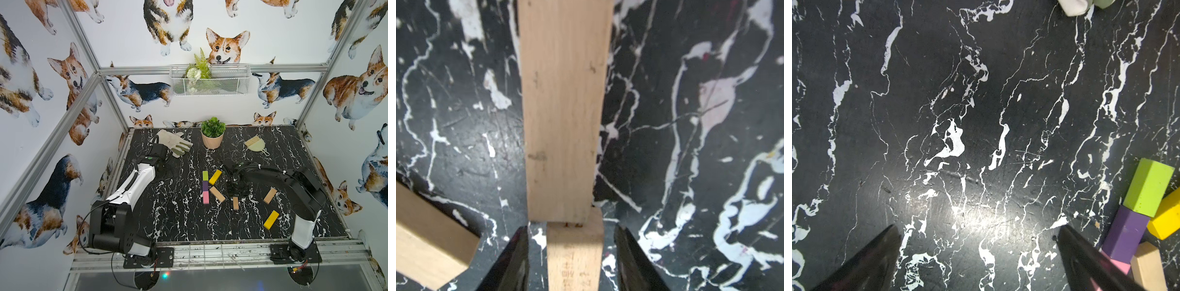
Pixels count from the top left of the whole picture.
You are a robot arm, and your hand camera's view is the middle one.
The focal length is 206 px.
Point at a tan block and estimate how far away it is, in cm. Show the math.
Pixel: (573, 267)
Endpoints: (547, 253), (601, 253)
Apparent size = 601 − 547 = 54 px
True size ≈ 2.2 cm
Distance from the camera = focal length × true size ÷ apparent size = 206 × 2.2 ÷ 54 = 8.4 cm
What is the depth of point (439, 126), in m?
0.08
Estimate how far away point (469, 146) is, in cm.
8.6
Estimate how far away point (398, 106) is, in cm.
7.9
